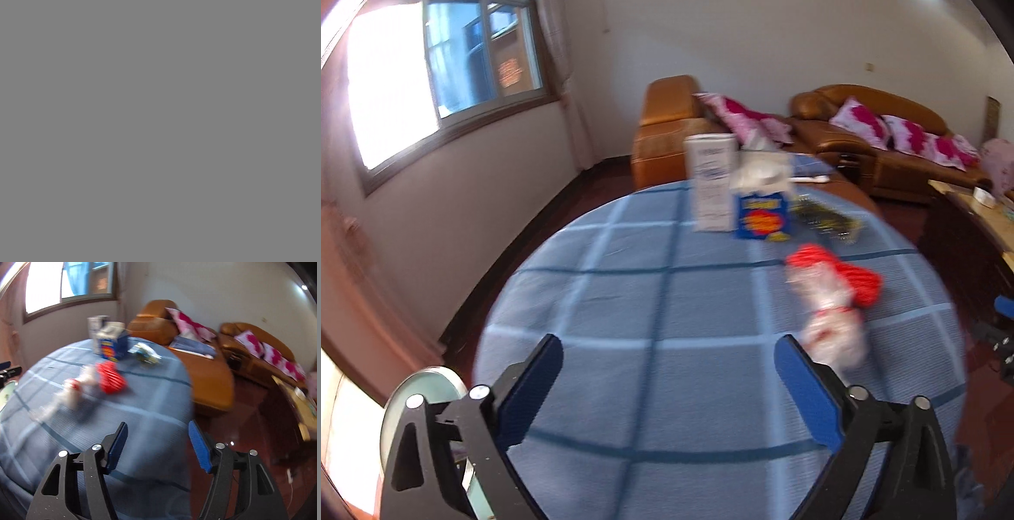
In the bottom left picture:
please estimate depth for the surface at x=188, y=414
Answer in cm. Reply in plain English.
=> The surface at x=188, y=414 has a depth from the camera of 20.0 cm.
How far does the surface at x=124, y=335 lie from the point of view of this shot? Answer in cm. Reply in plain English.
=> The surface at x=124, y=335 lies at roughly 31.3 cm from the camera.
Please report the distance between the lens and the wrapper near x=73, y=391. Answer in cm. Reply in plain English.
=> In this image, the depth of the wrapper near x=73, y=391 is roughly 18.0 cm.
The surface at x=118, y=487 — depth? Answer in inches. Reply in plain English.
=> The camera is separated from the surface at x=118, y=487 by 4.2 in.
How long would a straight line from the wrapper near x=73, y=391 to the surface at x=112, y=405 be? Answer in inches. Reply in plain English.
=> The segment joining the wrapper near x=73, y=391 and the surface at x=112, y=405 has a length of 3.1 in.
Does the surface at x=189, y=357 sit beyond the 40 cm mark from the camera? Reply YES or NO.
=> YES.
